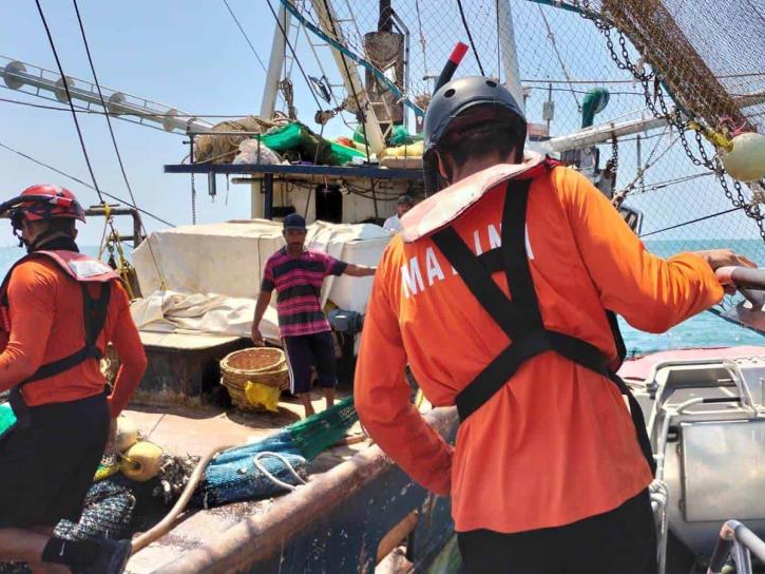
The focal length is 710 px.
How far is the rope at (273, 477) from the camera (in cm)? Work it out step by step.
Endpoints: (261, 451), (295, 490)
Physical size: about 30.3 cm
Size in the image = sqrt((295 - 261)^2 + (490 - 451)^2) = 52 px
Depth = focal length * physical size / size in the image = 710 * 30.3 / 52 = 413.7 cm
